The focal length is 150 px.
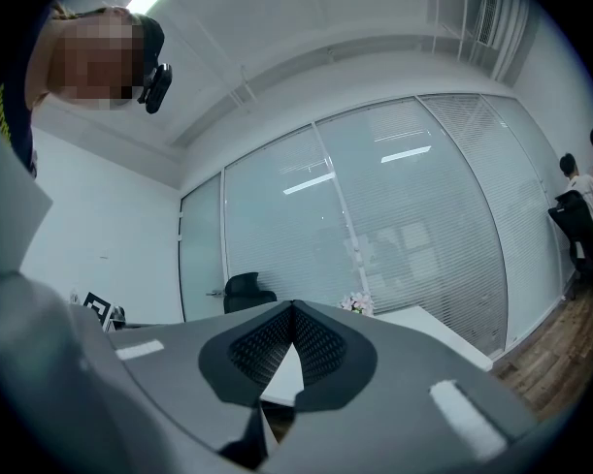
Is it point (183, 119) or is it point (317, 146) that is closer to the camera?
point (317, 146)

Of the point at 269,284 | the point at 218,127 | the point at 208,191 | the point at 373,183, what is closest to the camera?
the point at 373,183

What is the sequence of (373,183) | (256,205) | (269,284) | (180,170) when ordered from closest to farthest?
1. (373,183)
2. (269,284)
3. (256,205)
4. (180,170)

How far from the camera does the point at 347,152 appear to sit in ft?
3.32

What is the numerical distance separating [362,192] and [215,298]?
1.56 metres

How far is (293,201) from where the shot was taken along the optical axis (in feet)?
3.66

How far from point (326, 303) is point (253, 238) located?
756 mm

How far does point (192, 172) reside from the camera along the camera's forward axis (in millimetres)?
1797

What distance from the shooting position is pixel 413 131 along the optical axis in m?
0.83

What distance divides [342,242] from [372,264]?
235 mm

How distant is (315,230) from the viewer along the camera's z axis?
1.02 metres

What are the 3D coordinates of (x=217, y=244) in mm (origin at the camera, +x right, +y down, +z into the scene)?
(-772, 80, 1341)

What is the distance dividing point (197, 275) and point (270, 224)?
1057 mm

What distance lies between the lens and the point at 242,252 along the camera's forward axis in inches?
48.26

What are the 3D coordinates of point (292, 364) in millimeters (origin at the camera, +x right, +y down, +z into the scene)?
(-14, 488, 458)

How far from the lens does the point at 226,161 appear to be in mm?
1513

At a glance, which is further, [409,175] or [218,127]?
[218,127]

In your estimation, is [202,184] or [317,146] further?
[202,184]

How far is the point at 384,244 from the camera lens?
0.84m

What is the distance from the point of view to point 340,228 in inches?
37.78

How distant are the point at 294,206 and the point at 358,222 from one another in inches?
19.00

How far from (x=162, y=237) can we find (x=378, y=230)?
7.679 feet

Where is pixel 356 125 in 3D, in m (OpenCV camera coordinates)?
(0.519, -0.955, 1.015)
